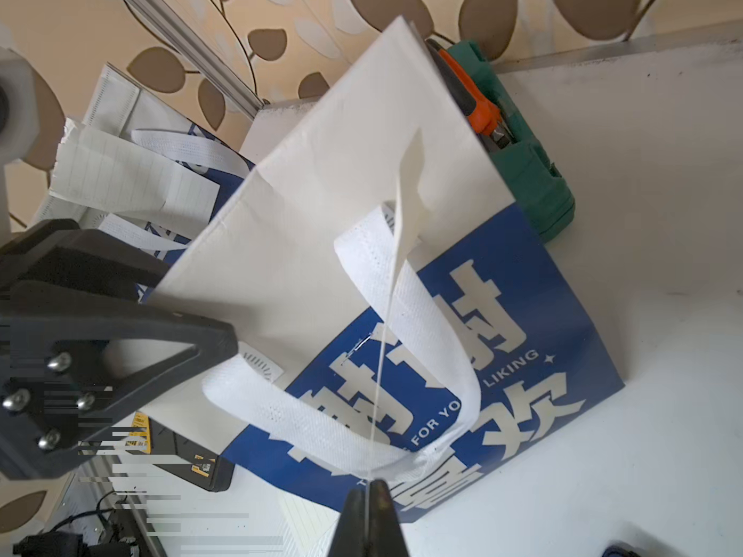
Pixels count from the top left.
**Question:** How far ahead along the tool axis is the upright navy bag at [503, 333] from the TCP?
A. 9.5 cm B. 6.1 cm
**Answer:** A

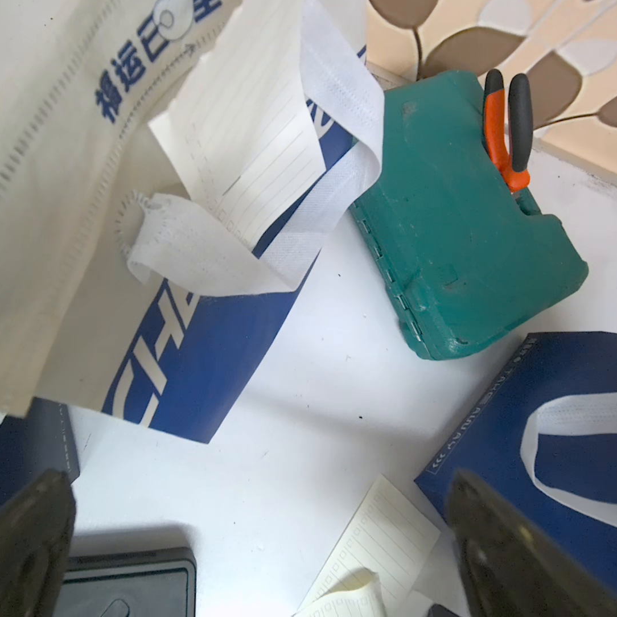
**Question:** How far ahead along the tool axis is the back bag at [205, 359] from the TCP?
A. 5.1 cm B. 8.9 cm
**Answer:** B

